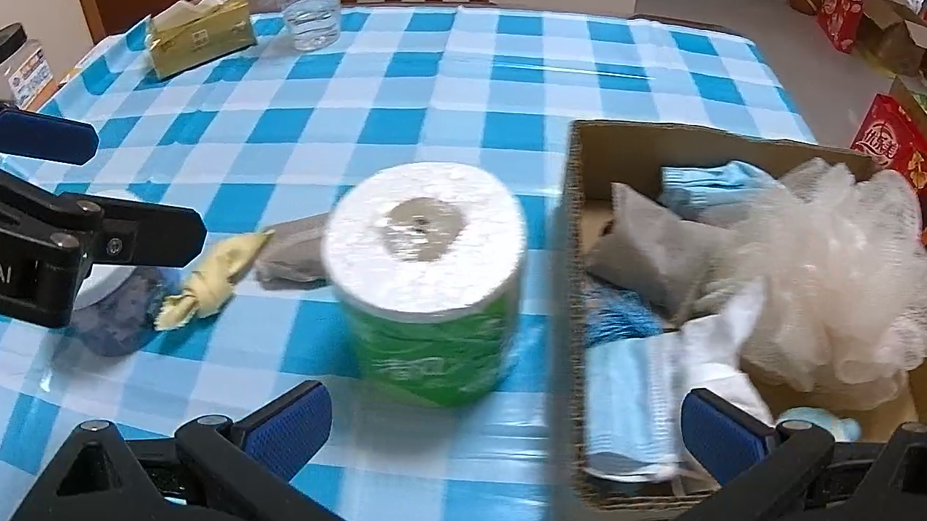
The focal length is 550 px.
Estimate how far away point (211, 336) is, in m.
0.32
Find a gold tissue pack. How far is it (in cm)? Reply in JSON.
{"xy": [198, 30], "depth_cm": 52.0}
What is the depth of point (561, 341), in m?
0.31
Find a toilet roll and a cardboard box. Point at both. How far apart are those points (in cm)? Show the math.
Toilet roll: pixel (428, 275), depth ≈ 23.9 cm
Cardboard box: pixel (578, 318), depth ≈ 25.6 cm
Difference in the image plane ≈ 7.2 cm
Depth difference = 25.6 − 23.9 = 1.7 cm
Distance = √(difference in the image plane² + depth difference²) = √(7.2² + 1.7²) = 7.4 cm
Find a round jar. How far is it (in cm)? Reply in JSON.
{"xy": [118, 304], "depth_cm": 27.9}
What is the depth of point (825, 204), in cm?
24.5
